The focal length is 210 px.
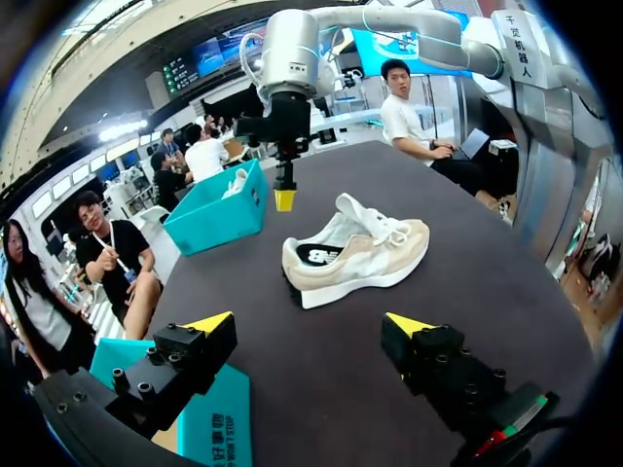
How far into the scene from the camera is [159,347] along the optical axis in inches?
2.02

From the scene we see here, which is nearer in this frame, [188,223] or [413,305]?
[413,305]

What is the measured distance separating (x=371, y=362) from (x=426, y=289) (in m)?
0.16

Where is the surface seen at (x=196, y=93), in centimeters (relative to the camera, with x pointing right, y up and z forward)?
(-385.2, 493.1, 494.5)

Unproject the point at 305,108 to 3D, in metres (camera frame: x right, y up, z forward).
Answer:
(-0.006, 0.195, 0.266)

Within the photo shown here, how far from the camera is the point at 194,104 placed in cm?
512.9

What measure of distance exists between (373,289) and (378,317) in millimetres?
59

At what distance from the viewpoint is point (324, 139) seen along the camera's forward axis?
3.28 m

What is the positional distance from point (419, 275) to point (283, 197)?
279mm

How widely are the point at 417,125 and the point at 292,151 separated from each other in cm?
123.2

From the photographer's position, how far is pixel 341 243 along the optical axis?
36.8 centimetres

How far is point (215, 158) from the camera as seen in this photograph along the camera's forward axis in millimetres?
1622

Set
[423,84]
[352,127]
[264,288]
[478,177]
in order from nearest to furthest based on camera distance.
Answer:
[264,288] < [478,177] < [423,84] < [352,127]

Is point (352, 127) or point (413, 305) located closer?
point (413, 305)

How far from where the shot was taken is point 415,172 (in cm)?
65.3

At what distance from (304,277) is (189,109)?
7.73 m

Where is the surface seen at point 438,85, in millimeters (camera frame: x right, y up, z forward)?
(1871, 2218, 1902)

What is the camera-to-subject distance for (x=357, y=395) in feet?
0.71

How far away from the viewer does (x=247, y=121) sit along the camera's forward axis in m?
0.25

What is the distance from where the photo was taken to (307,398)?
0.752 feet

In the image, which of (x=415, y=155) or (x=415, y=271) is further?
(x=415, y=155)

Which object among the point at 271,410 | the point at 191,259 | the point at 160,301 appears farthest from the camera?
the point at 191,259

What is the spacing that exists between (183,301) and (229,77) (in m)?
7.53
